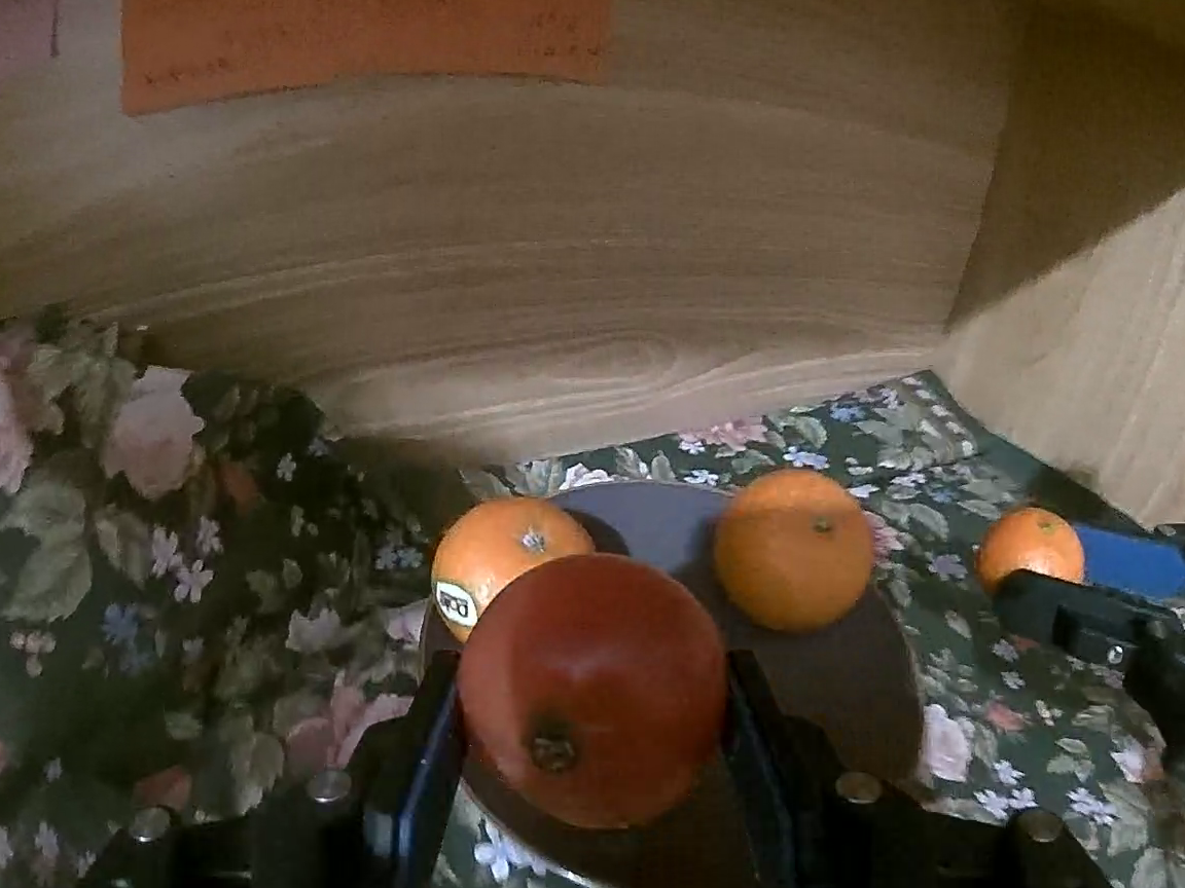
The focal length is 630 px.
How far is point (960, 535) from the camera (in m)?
0.329
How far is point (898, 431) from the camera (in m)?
0.393
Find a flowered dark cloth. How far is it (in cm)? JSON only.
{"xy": [72, 586], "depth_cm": 14.3}
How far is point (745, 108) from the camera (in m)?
0.268
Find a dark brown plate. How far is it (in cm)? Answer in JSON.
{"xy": [850, 678], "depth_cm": 23.9}
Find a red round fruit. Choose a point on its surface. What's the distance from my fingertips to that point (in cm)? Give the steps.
Where the fingertips would meet: pixel (593, 669), depth ≈ 13.1 cm
Red round fruit: pixel (593, 674), depth ≈ 9.3 cm
Forward = object depth − fingertip depth = 9.3 − 13.1 = -3.8 cm
Right of the fingertips ≈ 0.0 cm
Down from the fingertips ≈ -0.9 cm
Distance = √(forward² + right² + down²) = √((-3.8)² + 0.0² + (-0.9)²) = 3.9 cm
